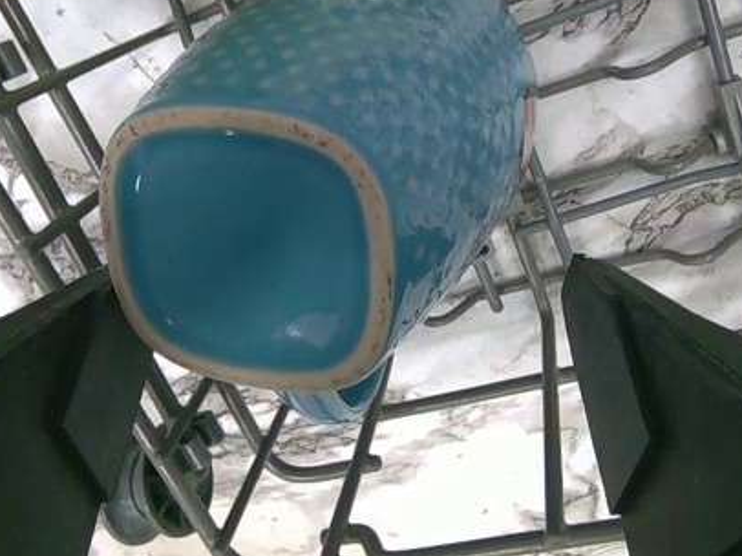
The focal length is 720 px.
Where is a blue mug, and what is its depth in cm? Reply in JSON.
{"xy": [317, 171], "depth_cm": 10.5}
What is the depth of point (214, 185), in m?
0.110
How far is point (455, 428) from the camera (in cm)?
26.9
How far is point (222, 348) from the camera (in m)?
0.120
